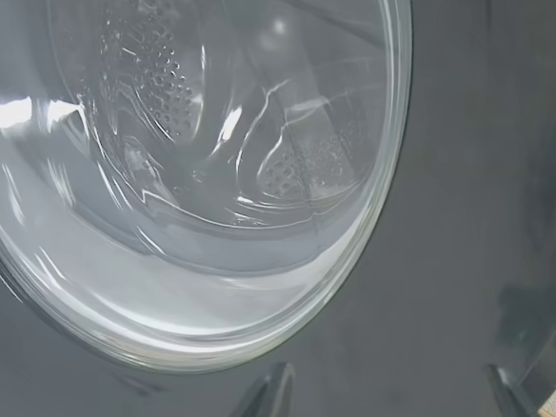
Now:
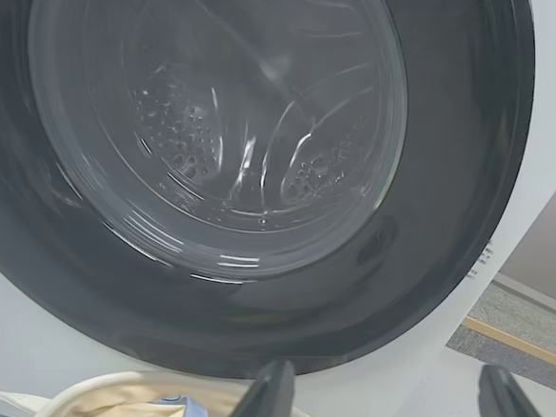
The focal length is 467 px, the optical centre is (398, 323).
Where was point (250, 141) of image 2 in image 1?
[234, 111]
